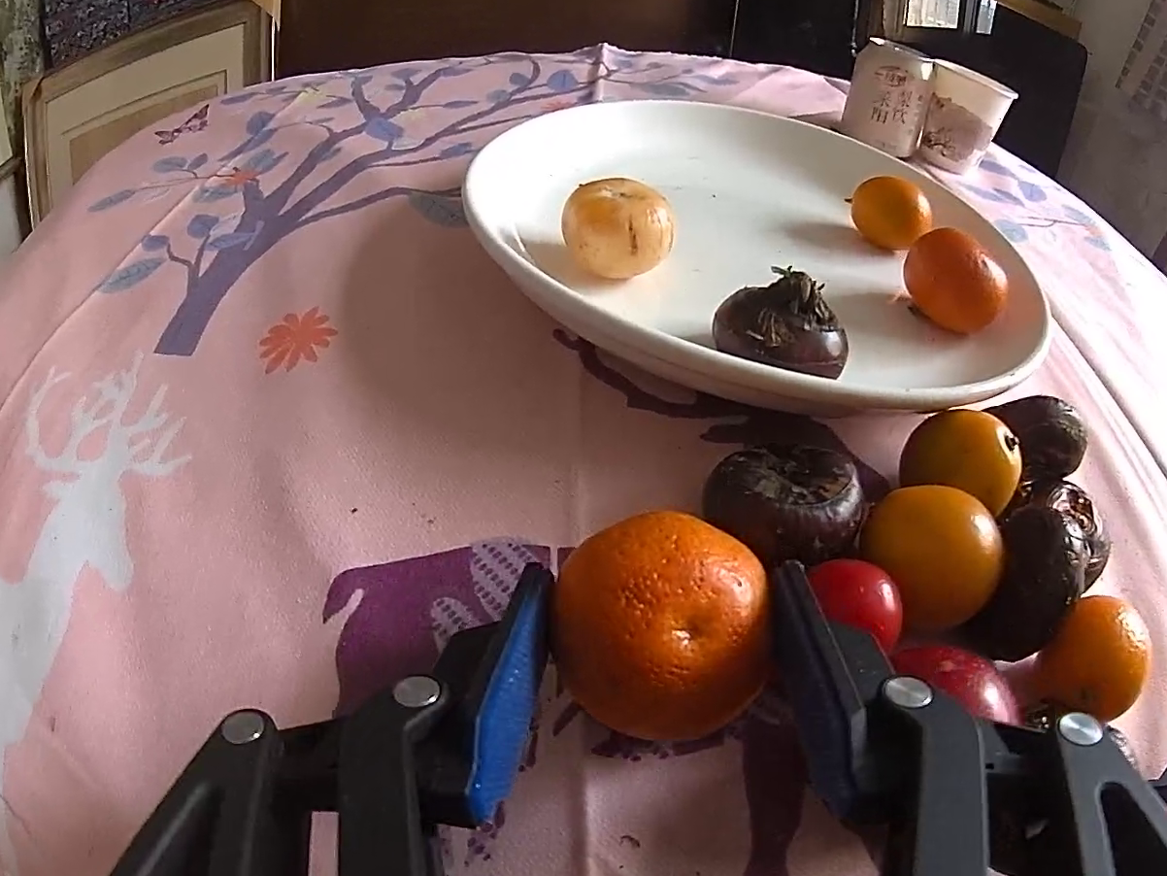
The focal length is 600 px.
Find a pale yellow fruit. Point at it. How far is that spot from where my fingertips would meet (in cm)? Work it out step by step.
Where the fingertips would meet: pixel (659, 588), depth ≈ 13.1 cm
Pale yellow fruit: pixel (618, 224), depth ≈ 19.6 cm
Ahead = object depth − fingertip depth = 19.6 − 13.1 = 6.5 cm
Right of the fingertips ≈ -1.4 cm
Down from the fingertips ≈ -10.6 cm
Total distance = √(ahead² + right² + down²) = √(6.5² + (-1.4)² + (-10.6)²) = 12.5 cm
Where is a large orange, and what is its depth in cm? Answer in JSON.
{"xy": [663, 627], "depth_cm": 9.9}
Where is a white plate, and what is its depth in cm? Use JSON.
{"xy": [765, 397], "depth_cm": 16.0}
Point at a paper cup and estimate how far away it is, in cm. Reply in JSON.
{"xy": [964, 117], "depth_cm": 37.3}
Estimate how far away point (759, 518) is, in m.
0.135
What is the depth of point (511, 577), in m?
0.143
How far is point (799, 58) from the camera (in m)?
0.975
